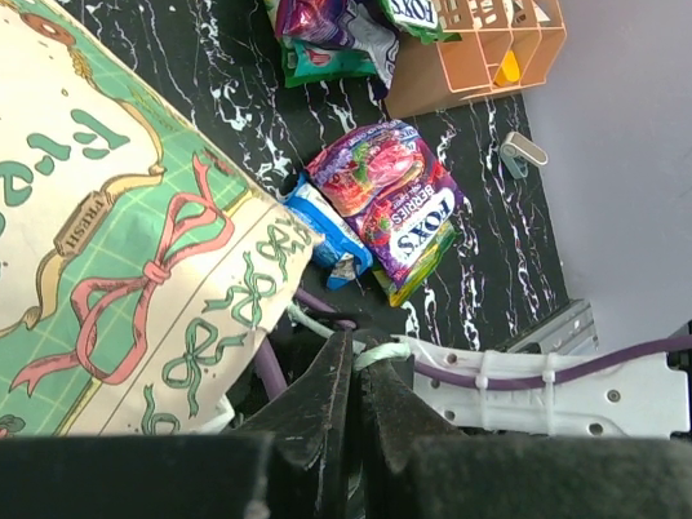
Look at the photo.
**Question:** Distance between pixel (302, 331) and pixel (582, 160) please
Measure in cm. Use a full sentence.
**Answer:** The Euclidean distance from pixel (302, 331) to pixel (582, 160) measures 67.4cm.

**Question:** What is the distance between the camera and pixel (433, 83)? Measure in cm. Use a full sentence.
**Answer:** The camera depth at pixel (433, 83) is 52.9cm.

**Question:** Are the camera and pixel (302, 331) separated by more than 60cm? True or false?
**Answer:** False.

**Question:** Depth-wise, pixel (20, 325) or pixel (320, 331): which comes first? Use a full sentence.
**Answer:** Of pixel (20, 325) and pixel (320, 331), nearest the camera position is pixel (20, 325).

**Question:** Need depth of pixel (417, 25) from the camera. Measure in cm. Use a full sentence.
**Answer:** Pixel (417, 25) lies at roughly 45.5cm from the camera.

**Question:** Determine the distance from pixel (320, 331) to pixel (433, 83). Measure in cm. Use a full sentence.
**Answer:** Taking depth into account, pixel (320, 331) and pixel (433, 83) are 34.6cm apart.

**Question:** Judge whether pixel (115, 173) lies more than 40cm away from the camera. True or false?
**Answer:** False.

